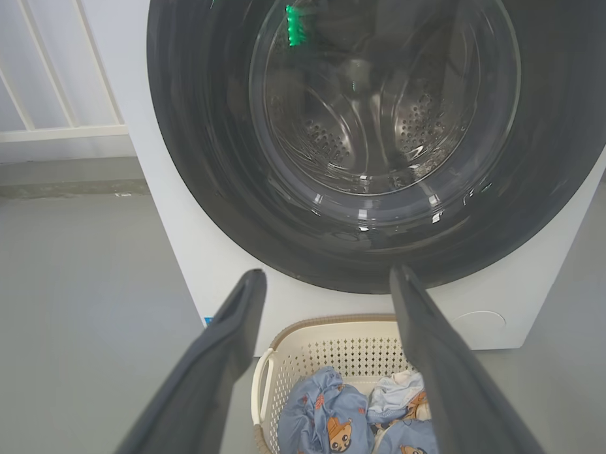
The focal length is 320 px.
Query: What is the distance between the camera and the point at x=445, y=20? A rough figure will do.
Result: 12 inches
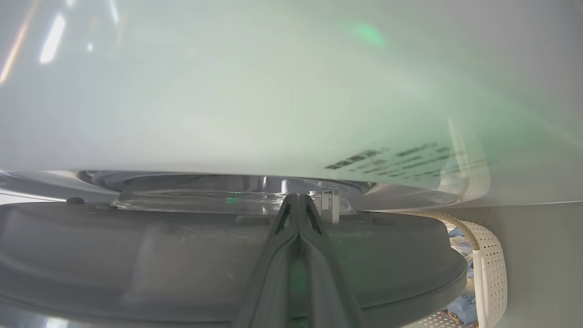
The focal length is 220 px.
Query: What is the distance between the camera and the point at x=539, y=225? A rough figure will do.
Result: 14 inches
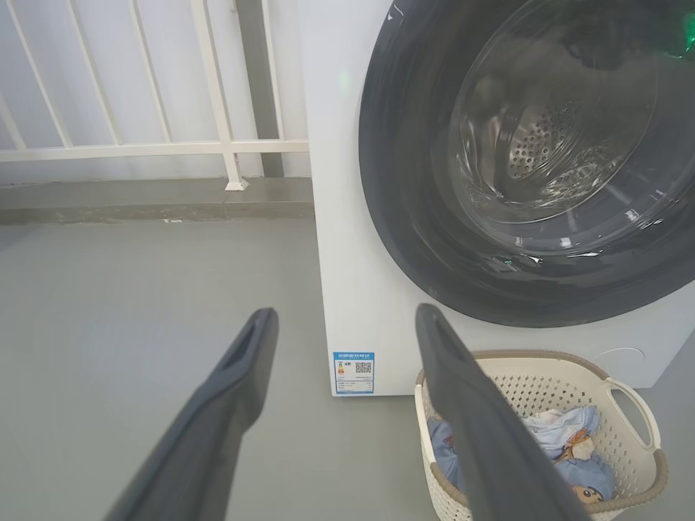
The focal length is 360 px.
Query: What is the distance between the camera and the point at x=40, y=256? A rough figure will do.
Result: 40 inches
